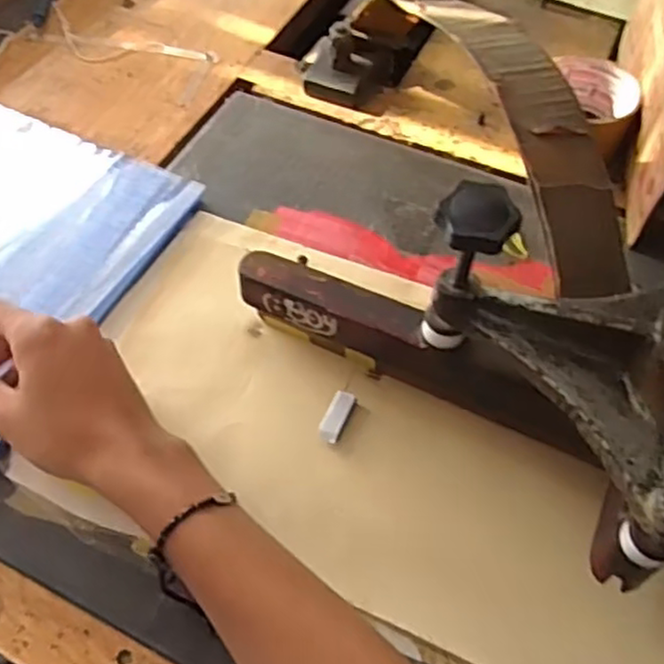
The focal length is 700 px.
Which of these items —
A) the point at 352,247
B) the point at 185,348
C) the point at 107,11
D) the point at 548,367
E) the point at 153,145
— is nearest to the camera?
the point at 548,367

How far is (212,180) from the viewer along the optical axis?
0.53m

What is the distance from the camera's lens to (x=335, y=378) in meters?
0.43

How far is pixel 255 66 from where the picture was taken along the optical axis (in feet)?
2.03

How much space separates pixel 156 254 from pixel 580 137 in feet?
0.94

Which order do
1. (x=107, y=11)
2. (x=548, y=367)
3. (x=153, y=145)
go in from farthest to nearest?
(x=107, y=11) > (x=153, y=145) > (x=548, y=367)

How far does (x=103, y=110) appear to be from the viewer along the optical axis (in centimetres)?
58.7

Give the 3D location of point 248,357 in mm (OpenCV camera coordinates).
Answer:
(-53, 16, 441)

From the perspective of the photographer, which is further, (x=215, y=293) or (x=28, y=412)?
(x=215, y=293)

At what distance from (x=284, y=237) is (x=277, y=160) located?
0.08m

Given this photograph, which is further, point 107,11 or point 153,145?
point 107,11

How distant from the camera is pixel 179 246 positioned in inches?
19.43

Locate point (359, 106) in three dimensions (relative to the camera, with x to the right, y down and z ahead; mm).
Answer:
(23, -192, 584)

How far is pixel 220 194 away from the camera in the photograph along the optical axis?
0.52m

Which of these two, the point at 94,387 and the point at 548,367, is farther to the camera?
the point at 94,387

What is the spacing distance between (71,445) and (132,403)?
0.04m

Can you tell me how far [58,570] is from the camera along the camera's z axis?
0.37 m

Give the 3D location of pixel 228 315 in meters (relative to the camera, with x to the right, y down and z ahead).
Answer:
(-0.069, -0.011, 0.460)

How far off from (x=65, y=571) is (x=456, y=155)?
0.41 metres

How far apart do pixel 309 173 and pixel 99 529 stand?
0.979ft

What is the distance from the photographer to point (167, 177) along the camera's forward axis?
1.707 ft

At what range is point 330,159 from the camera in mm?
546

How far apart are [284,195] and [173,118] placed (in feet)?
0.44
